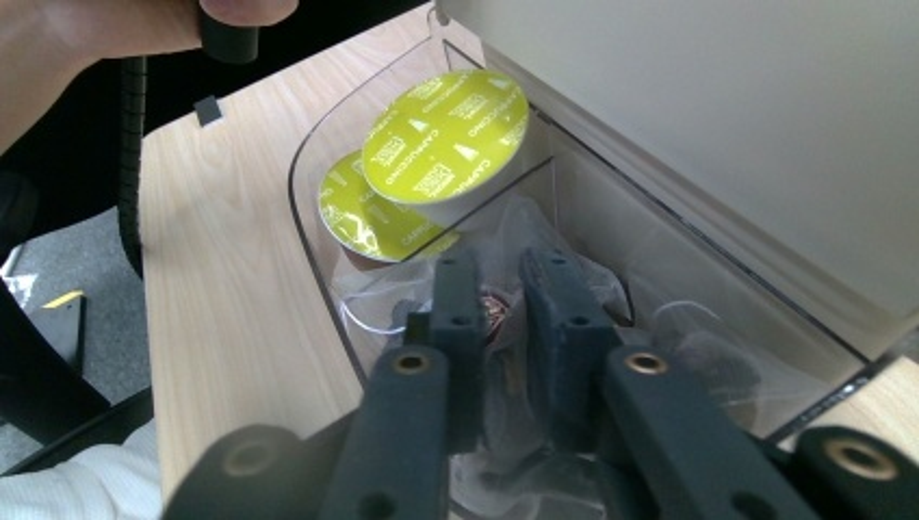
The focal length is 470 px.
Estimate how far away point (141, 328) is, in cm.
122.5
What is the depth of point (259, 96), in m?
0.432
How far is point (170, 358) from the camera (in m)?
0.260
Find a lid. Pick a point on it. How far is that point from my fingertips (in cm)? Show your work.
Where the fingertips would meet: at (495, 287), depth ≈ 11.2 cm
Lid: at (445, 137), depth ≈ 13.9 cm
Ahead = object depth - fingertip depth = 13.9 - 11.2 = 2.7 cm
Right of the fingertips ≈ -1.3 cm
Down from the fingertips ≈ -4.2 cm
Straight-line distance = √(ahead² + right² + down²) = √(2.7² + (-1.3)² + (-4.2)²) = 5.2 cm
